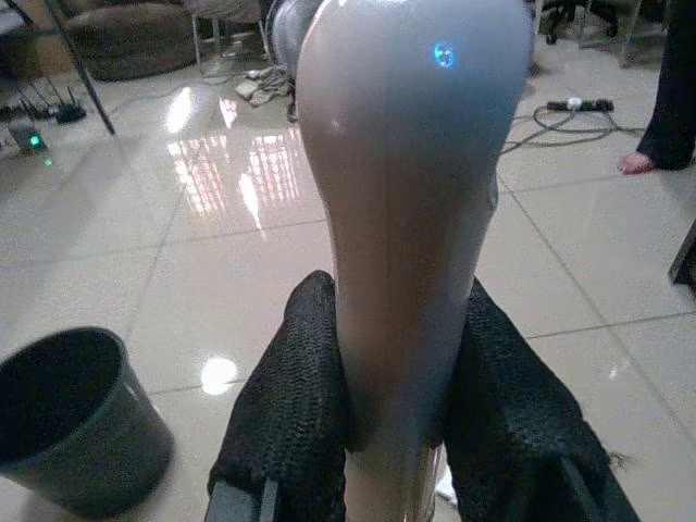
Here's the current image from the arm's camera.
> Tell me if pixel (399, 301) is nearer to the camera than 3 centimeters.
no
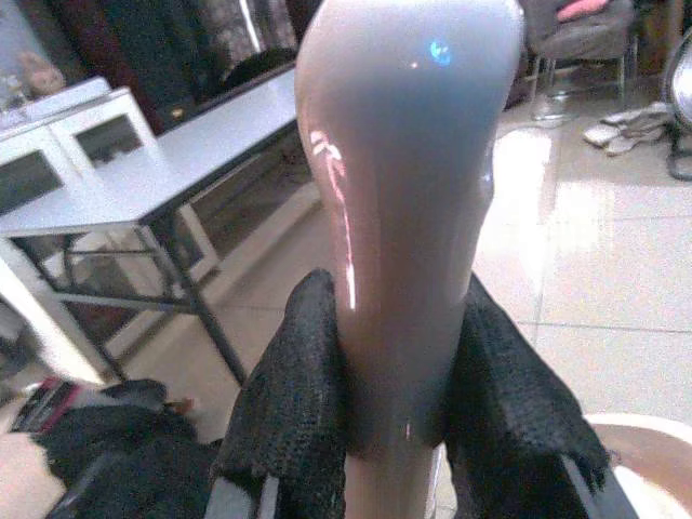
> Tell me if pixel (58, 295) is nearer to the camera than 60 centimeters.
no
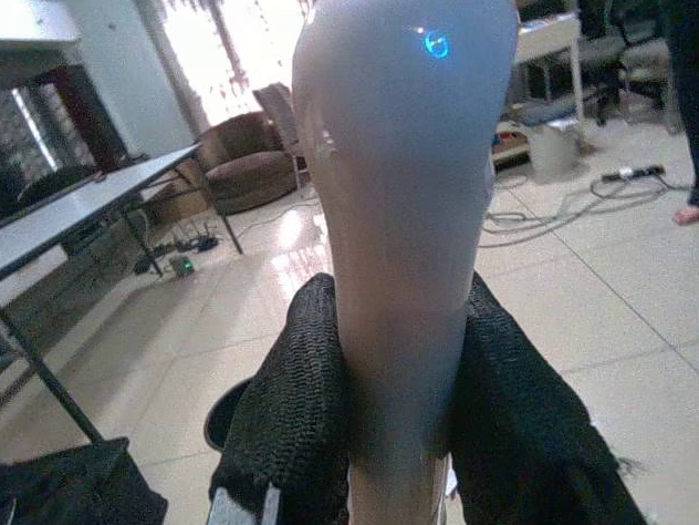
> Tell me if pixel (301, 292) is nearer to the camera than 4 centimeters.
no
